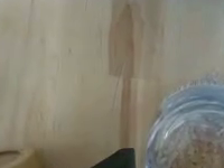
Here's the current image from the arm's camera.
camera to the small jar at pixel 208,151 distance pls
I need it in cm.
8.6 centimetres
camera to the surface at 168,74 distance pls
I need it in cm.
15.5 centimetres
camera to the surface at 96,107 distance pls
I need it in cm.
16.4 centimetres
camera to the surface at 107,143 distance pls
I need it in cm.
16.5 centimetres
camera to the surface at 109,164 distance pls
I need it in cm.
9.6 centimetres
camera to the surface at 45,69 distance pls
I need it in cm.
16.7 centimetres
